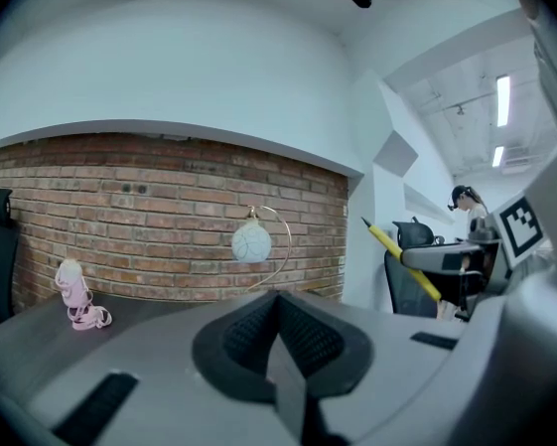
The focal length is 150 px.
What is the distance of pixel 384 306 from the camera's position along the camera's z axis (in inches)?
28.70

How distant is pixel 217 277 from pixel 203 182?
0.40 meters

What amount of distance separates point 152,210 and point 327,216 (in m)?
0.83

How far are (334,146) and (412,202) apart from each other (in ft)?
4.61

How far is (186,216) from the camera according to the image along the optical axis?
0.53m

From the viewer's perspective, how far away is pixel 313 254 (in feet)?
2.54

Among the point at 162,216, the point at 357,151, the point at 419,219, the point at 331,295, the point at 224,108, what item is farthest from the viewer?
the point at 419,219

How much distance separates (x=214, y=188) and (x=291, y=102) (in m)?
0.52

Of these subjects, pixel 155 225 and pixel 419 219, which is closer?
pixel 155 225

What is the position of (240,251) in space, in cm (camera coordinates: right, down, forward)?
(-11.5, 8.8, 44.7)

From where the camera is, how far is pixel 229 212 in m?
0.61

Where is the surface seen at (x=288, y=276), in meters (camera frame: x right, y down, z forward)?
(0.048, 0.264, 0.712)

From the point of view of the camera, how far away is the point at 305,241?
755 millimetres

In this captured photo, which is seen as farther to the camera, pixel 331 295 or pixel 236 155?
pixel 331 295

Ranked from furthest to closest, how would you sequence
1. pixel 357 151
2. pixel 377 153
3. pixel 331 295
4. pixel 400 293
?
pixel 331 295 → pixel 357 151 → pixel 377 153 → pixel 400 293

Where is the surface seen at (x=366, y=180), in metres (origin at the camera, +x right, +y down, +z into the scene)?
(0.502, -0.241, 0.759)

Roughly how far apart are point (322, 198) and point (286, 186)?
22.8 centimetres

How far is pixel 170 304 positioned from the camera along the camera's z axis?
1.538 feet

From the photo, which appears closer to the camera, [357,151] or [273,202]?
[273,202]

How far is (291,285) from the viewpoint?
717mm

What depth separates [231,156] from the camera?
60.7 cm

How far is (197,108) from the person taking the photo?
0.42 m

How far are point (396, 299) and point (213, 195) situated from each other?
0.95 meters
